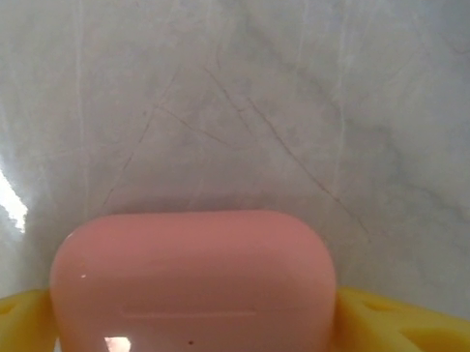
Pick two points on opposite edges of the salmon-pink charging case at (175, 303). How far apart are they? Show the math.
True span ≈ 5.6 cm
Edges: (53, 303), (334, 303)
Span in pixels = 334 - 53 = 281 px
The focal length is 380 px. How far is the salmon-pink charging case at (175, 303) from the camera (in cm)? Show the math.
Depth = focal length · true span / span in pixels = 380 · 5.6 / 281 = 7.6 cm
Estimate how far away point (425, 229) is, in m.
0.09
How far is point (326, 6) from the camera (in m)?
0.08
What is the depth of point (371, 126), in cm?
8.4
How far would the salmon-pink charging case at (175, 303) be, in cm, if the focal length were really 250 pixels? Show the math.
Depth = focal length · true span / span in pixels = 250 · 5.6 / 281 = 5.0 cm
